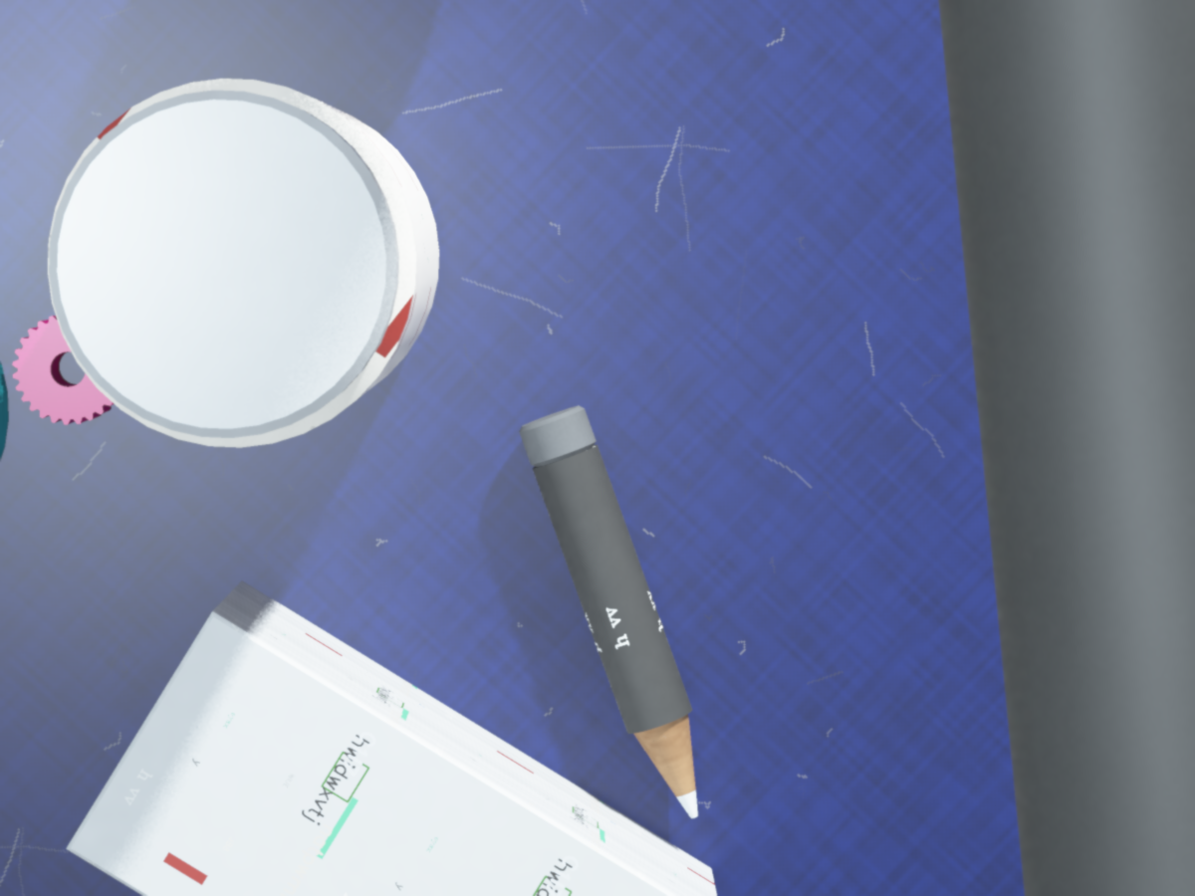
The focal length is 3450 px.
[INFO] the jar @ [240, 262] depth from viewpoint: 685 mm
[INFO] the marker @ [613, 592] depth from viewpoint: 815 mm
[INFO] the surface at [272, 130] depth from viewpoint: 683 mm
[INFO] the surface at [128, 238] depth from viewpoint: 684 mm
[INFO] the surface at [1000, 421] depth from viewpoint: 422 mm
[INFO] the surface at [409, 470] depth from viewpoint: 830 mm
